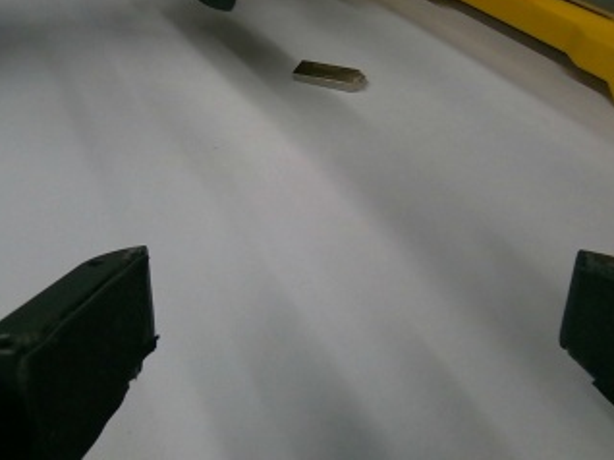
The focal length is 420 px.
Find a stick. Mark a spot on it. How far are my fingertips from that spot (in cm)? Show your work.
Where the fingertips would meet: pixel (347, 252), depth ≈ 11.2 cm
Stick: pixel (327, 76), depth ≈ 21.6 cm
Ahead = object depth - fingertip depth = 21.6 - 11.2 = 10.4 cm
Right of the fingertips ≈ -0.2 cm
Down from the fingertips ≈ -8.4 cm
Total distance = √(ahead² + right² + down²) = √(10.4² + (-0.2)² + (-8.4)²) = 13.4 cm
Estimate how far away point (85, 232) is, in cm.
17.7
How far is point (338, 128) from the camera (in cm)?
19.8
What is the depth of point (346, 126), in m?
0.198
